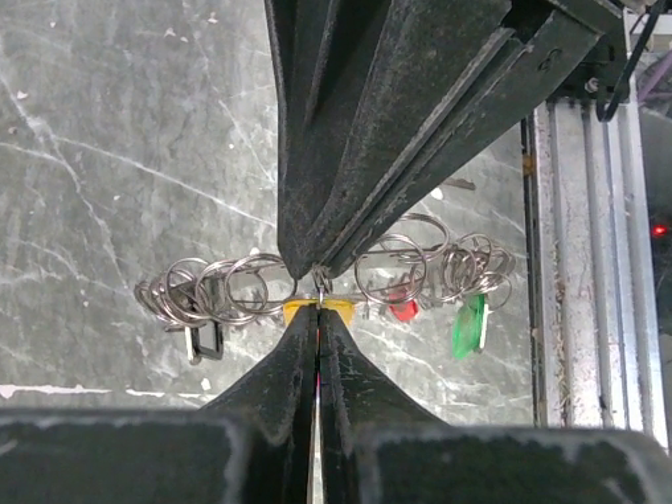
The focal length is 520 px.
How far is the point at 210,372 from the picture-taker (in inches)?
16.05

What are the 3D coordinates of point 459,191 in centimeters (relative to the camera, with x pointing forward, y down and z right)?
(43.9, -5.1, 10.4)

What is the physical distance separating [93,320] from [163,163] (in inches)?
5.73

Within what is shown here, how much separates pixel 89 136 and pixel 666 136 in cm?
51.0

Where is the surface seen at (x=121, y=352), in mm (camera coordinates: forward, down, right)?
(412, 81, -173)

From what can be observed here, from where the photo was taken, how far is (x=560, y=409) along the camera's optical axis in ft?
1.308

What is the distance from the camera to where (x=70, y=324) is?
1.371 feet

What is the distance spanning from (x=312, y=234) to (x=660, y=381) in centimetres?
39.3

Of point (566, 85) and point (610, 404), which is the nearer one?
point (610, 404)

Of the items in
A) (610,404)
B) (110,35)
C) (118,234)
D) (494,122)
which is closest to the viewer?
(494,122)

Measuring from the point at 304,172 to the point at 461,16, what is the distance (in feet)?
0.171

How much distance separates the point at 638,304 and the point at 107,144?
466 mm

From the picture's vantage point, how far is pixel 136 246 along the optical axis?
43.2 centimetres

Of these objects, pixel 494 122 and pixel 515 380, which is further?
pixel 515 380

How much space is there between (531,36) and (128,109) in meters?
0.437

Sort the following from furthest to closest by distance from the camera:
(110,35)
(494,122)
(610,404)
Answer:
1. (110,35)
2. (610,404)
3. (494,122)

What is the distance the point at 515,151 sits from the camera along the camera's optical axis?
0.446 meters

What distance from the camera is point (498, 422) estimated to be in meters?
0.396

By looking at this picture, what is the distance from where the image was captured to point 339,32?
0.340 ft

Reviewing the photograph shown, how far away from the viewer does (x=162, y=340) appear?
0.414 meters

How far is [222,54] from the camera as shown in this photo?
0.472 meters

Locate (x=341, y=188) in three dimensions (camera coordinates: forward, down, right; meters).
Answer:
(0.109, -0.013, 0.001)

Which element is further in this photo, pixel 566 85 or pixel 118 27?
pixel 118 27
